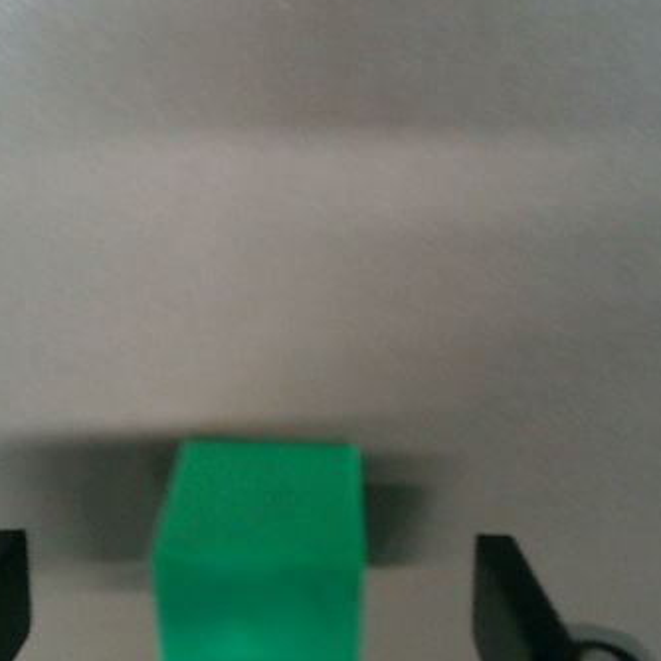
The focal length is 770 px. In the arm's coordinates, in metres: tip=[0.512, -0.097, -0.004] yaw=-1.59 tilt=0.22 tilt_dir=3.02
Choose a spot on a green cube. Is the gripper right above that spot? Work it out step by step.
Green cube: at (258, 574)
Where the gripper would land: (252, 583)
Error right in the image ≈ 0.004 m
Error up in the image ≈ 0.029 m
Image right, in the arm's axes = (cos(yaw), sin(yaw)) = (cos(-1.59), sin(-1.59)) = (-0.019, -1.000)
Image up, in the arm's axes = (-sin(yaw), cos(yaw)) = (1.000, -0.019)
Move = error right · image right + error up · image up = 0.004 · (-0.019, -1.000) + 0.029 · (1.000, -0.019) = (0.029, -0.005) m
New position = tip + move = (0.512, -0.097) + (0.029, -0.005) = (0.541, -0.102) m
Distance to move = √(0.029² + (-0.005)²) = 0.029 m
Lined up (within 0.02 m)? 0.029 ≥ 0.02, so no
